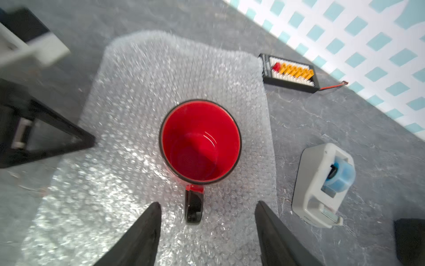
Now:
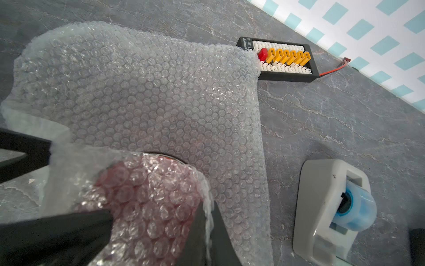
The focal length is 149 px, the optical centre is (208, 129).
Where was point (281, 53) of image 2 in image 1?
[290, 68]
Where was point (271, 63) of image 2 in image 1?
[283, 74]
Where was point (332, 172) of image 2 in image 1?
[324, 149]
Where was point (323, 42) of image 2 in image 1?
[326, 67]
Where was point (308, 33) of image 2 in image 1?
[314, 59]
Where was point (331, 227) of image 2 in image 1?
[322, 189]
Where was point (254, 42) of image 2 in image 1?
[270, 58]
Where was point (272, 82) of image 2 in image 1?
[282, 88]
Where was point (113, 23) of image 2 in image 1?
[171, 33]
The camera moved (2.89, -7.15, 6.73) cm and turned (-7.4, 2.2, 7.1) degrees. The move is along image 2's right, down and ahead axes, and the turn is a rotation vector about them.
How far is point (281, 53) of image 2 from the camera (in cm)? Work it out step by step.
In image 1: (290, 68)
Lens distortion: small, but non-square pixels can throw off triangulation
Depth by eye ≈ 25.4 cm
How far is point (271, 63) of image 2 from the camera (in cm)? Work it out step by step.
In image 1: (283, 74)
Lens distortion: small, but non-square pixels can throw off triangulation
Depth by eye ≈ 26.2 cm
